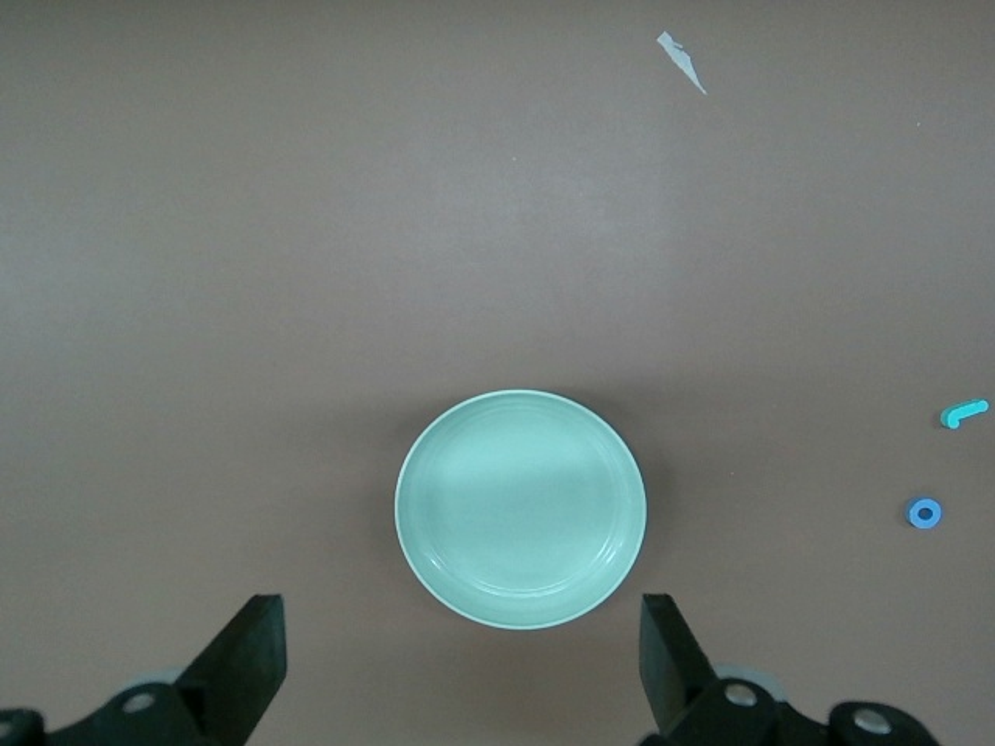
- What is the depth gap between the gripper fingertips and the green plate at (520, 508), along the approach direction only?
- 12.8 inches.
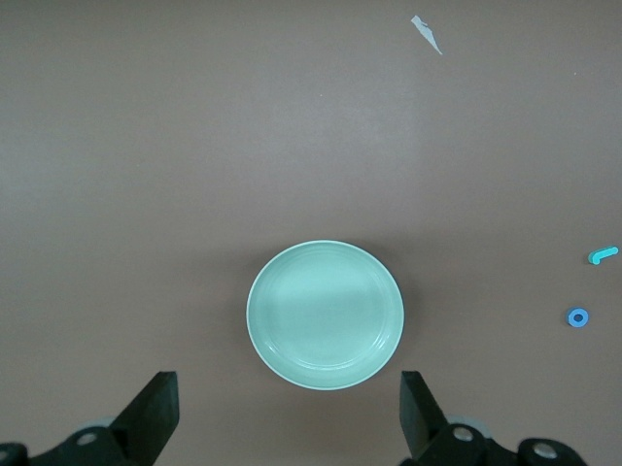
- What is the depth gap between the gripper fingertips and the green plate at (325, 310), along the approach direction only?
- 12.8 inches.
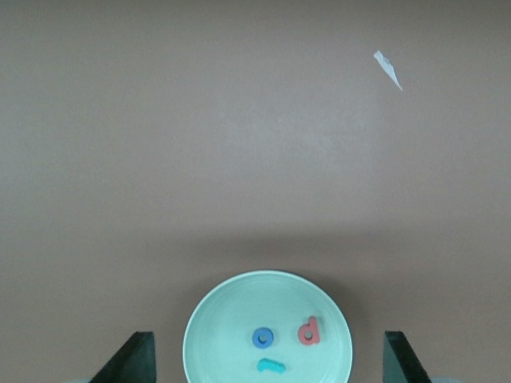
- What is the depth gap between the gripper fingertips and the green plate at (283, 381), along the approach direction only?
- 11.4 inches.
